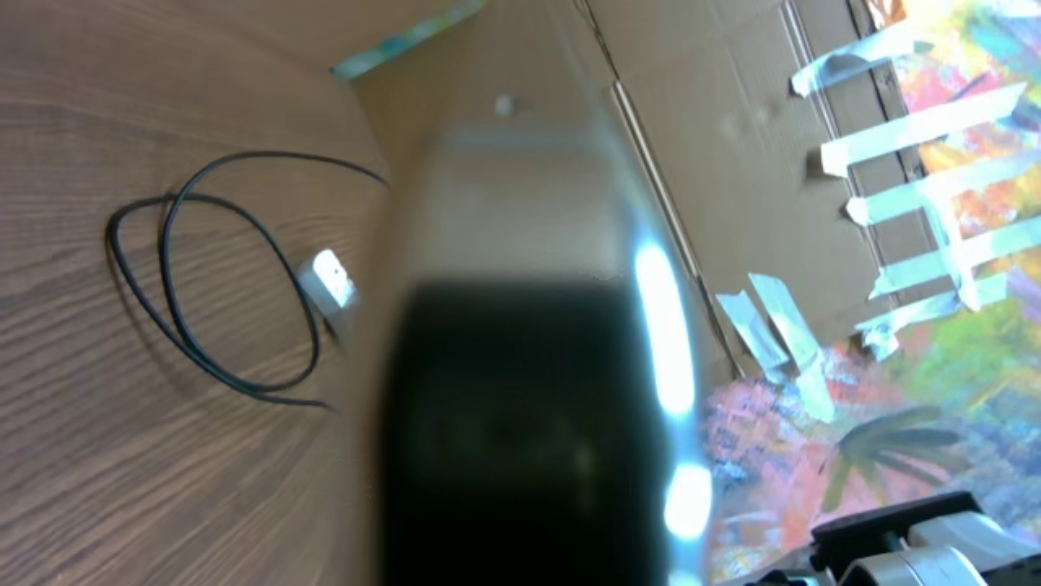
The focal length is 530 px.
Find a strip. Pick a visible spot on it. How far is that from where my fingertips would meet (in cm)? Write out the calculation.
Where the fingertips would meet: pixel (516, 481), depth ≈ 9.5 cm
Strip: pixel (898, 41), depth ≈ 88.6 cm
Forward = object depth − fingertip depth = 88.6 − 9.5 = 79.1 cm
Right of the fingertips ≈ 64.0 cm
Down from the fingertips ≈ -46.2 cm
Straight-line distance = √(forward² + right² + down²) = √(79.1² + 64.0² + (-46.2)²) = 111.7 cm
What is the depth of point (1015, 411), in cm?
101.0
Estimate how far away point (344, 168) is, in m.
0.780
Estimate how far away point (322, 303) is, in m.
0.557
